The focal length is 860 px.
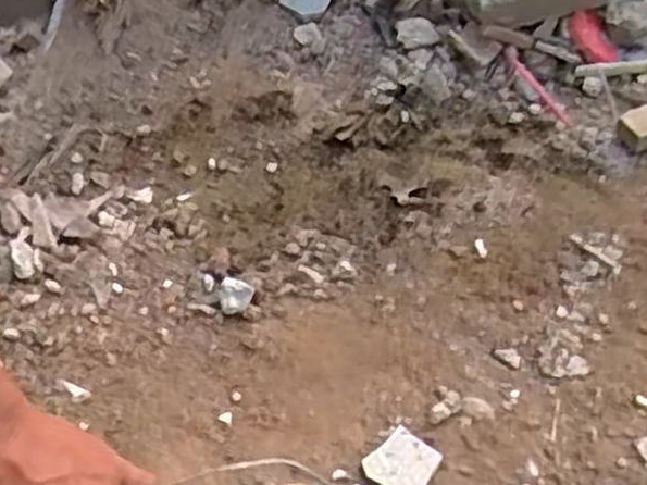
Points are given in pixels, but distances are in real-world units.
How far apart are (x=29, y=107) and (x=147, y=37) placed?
219 mm

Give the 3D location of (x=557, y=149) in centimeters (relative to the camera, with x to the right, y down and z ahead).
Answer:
(32.1, -12.7, 116.0)

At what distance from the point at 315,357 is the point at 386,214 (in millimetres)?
234

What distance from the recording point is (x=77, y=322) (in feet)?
3.44

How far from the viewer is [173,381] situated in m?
0.99

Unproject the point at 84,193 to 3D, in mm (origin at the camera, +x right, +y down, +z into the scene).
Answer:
(-337, -70, 1214)

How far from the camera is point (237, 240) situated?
44.28 inches

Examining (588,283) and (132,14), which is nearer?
(588,283)

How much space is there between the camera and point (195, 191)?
1.23 metres

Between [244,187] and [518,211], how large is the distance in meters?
0.38

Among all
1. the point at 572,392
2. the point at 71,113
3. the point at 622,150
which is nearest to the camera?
the point at 572,392

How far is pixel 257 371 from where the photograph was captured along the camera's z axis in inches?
38.63

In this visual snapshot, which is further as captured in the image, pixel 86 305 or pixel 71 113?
pixel 71 113

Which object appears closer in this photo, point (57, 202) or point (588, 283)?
point (588, 283)

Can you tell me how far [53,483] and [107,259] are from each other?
2.176 ft

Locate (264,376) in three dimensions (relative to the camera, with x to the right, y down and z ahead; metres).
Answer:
(-0.066, 0.151, 0.975)

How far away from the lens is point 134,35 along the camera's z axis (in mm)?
1387

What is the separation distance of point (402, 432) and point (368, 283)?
0.22 metres

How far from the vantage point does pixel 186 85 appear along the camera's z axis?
131.7cm

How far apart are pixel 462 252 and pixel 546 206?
14.2cm

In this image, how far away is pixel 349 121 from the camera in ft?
4.01

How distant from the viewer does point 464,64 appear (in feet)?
4.06

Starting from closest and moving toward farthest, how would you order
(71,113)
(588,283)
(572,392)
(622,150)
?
1. (572,392)
2. (588,283)
3. (622,150)
4. (71,113)
